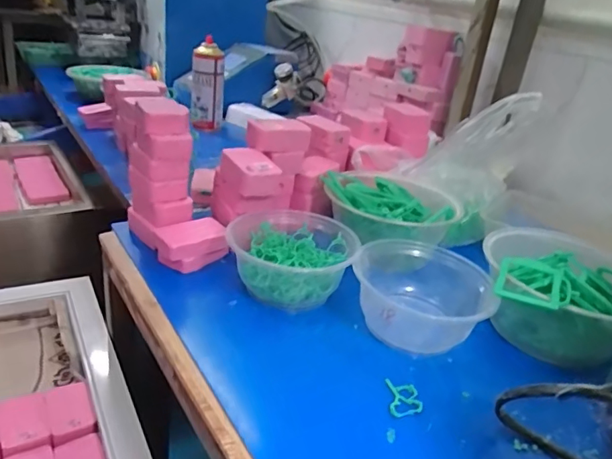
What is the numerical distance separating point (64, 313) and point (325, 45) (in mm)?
976

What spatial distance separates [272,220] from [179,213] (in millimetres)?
104

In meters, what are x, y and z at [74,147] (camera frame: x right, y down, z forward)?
(-0.522, -0.184, 1.133)

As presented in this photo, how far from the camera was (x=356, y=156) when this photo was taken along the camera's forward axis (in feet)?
2.26

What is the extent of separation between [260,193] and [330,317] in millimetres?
155

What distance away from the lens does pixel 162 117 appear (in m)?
0.52

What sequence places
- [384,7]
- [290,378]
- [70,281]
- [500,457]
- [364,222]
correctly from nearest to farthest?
[500,457], [290,378], [364,222], [70,281], [384,7]

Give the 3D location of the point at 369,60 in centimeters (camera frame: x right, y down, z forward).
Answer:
(13.6, -36.2, 108.1)

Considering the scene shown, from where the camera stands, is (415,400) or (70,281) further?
(70,281)

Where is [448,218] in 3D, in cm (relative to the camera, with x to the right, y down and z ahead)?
(16.2, -1.3, 57.5)

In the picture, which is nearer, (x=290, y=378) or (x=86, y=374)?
(x=290, y=378)

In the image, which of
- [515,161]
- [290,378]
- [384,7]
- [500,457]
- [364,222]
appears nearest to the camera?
[500,457]

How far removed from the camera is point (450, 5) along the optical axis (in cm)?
102.5

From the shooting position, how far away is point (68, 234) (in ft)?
2.67

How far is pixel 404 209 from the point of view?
56.1 cm

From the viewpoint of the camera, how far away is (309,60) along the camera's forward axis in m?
1.30

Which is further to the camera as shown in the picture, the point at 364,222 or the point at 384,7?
the point at 384,7

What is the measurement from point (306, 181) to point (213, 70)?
49.5 cm

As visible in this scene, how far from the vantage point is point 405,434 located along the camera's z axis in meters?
0.38

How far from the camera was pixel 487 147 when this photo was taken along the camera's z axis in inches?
28.56

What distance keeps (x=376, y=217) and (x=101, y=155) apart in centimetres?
54.0

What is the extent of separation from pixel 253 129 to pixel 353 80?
1.992 feet

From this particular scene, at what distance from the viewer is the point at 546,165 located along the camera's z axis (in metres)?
0.84
